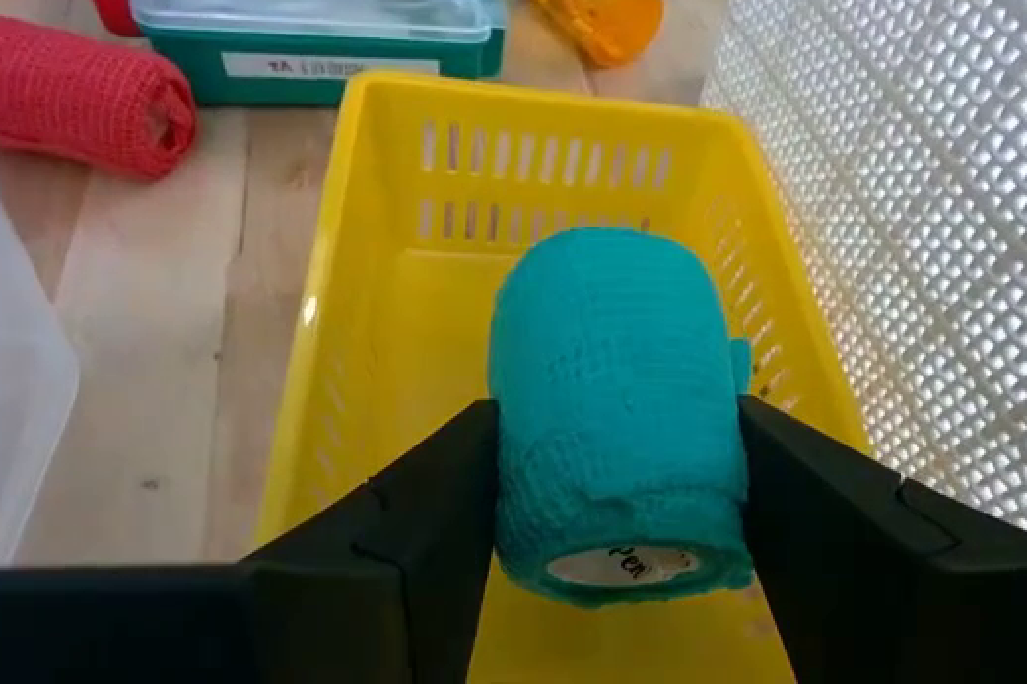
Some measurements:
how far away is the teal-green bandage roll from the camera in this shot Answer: 92 millimetres
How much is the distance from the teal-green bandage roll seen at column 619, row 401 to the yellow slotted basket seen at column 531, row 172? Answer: 117 millimetres
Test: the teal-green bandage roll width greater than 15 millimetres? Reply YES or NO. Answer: YES
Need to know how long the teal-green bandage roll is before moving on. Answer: 62 millimetres
